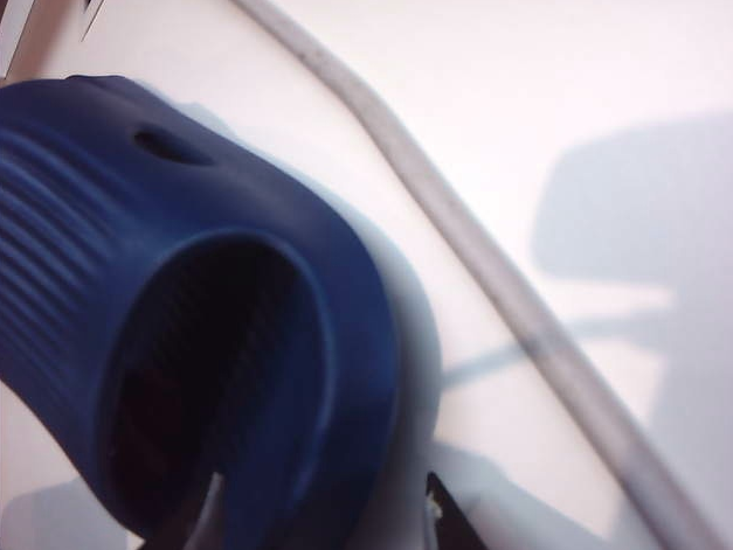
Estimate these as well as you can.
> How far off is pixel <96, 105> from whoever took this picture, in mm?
141 mm
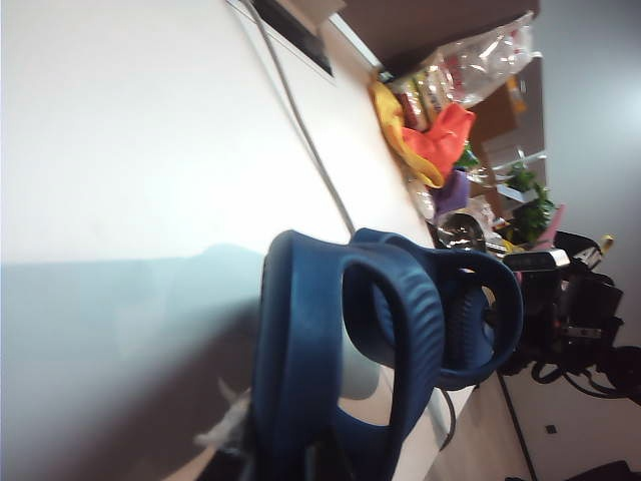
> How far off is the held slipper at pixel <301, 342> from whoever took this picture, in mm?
106 mm
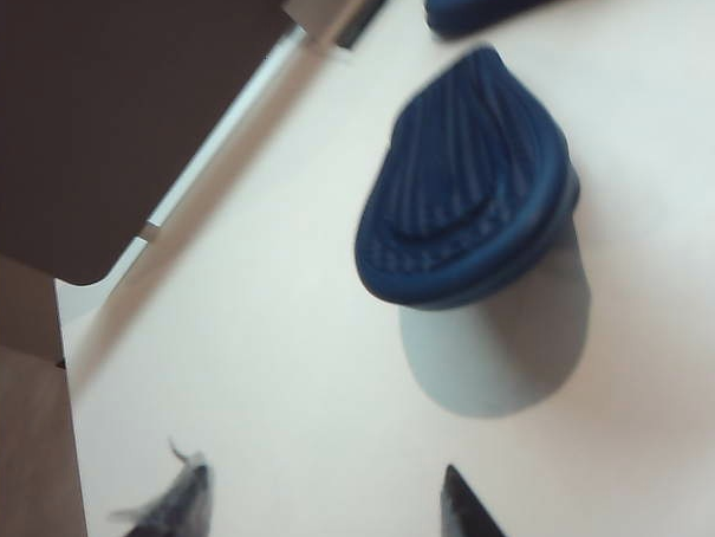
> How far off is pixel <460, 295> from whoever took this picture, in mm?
202 mm
